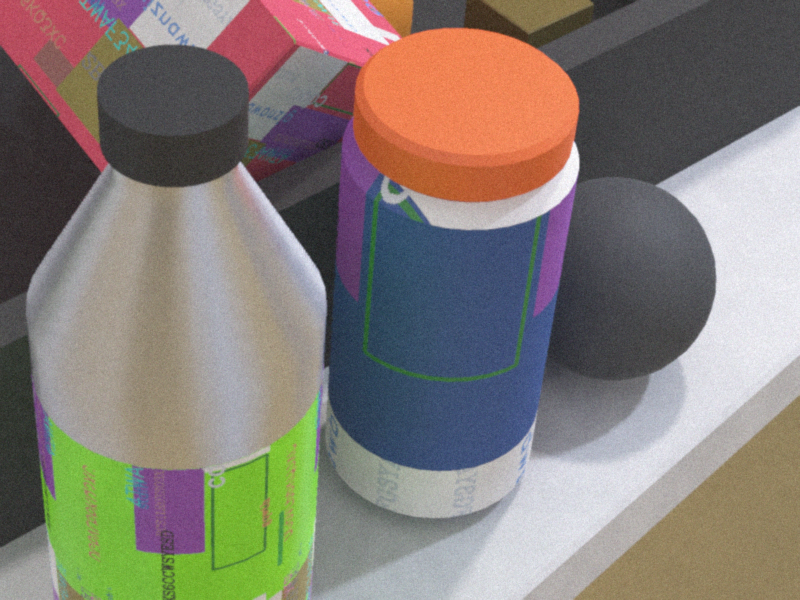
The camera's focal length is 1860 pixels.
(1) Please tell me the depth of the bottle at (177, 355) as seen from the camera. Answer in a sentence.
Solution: The distance from the camera to the bottle at (177, 355) comes out to 15.0 inches.
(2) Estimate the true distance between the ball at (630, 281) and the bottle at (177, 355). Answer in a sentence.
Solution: The estimated distance from the bottle at (177, 355) to the ball at (630, 281) is 7.8 inches.
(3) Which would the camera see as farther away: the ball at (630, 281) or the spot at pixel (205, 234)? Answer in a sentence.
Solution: Checking the ball at (630, 281) against the spot at pixel (205, 234), the farther from the camera turns out to be the ball at (630, 281).
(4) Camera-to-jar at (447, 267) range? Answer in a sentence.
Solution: From the lens, the jar at (447, 267) is about 18.3 inches away.
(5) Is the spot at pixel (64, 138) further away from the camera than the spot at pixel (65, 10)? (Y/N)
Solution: Y
